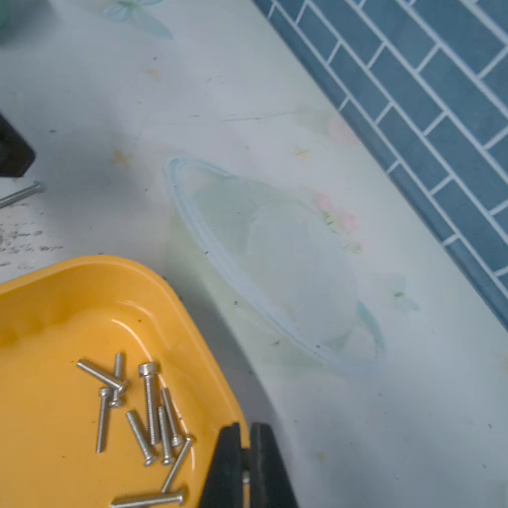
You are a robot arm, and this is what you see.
Left/right offset of the thin silver-grey metal screw @ <130, 415> with respect to the end effector? [inches] Positive means right. -2.8
If we only count the gripper's forward direction, how far is the thin silver-grey metal screw @ <130, 415> from the fingertips? [inches] 3.6
